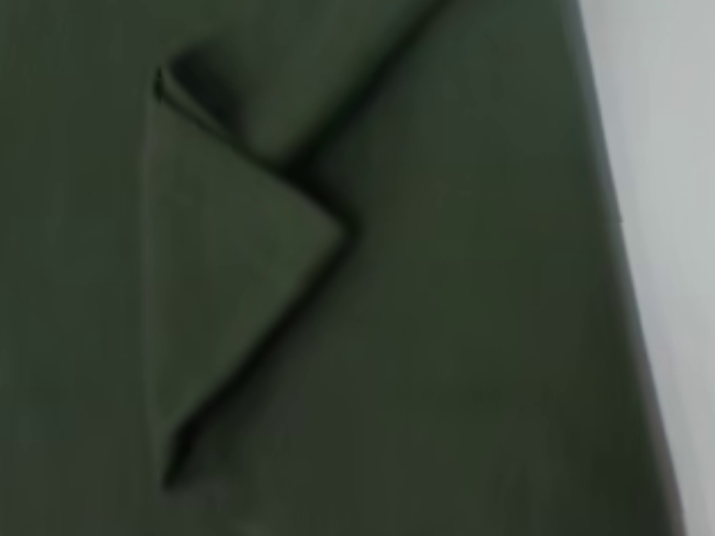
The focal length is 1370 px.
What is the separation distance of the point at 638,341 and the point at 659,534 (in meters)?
0.035

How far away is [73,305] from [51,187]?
0.115 feet

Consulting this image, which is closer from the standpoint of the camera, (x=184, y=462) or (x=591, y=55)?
(x=591, y=55)

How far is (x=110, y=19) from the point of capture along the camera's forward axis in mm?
361

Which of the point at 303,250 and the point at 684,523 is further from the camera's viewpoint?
the point at 303,250

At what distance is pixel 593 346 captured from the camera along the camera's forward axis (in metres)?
0.265

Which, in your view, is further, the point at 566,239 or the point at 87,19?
the point at 87,19

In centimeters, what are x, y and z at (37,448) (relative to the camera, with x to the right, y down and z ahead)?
(-8.1, 4.6, 34.9)

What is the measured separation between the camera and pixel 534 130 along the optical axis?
27.9 centimetres

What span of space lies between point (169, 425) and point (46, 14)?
13.2 cm

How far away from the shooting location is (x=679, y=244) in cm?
26.0

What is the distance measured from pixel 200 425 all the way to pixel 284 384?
25mm

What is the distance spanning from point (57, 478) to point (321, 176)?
0.105 m

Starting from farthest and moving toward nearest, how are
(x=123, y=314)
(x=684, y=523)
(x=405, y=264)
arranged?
(x=123, y=314) → (x=405, y=264) → (x=684, y=523)

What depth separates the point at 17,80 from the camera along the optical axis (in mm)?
379

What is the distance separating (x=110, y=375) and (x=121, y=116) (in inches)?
2.65

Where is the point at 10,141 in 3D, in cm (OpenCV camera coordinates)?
(-9.7, -3.5, 37.6)

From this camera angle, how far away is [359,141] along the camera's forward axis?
0.992 feet

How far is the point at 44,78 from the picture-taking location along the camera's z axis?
14.66 inches

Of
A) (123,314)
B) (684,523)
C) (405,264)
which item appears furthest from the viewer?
(123,314)

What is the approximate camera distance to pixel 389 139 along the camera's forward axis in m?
0.298

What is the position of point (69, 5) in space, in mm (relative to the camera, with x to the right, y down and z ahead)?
(-79, -72, 371)

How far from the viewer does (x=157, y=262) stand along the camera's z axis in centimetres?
32.3
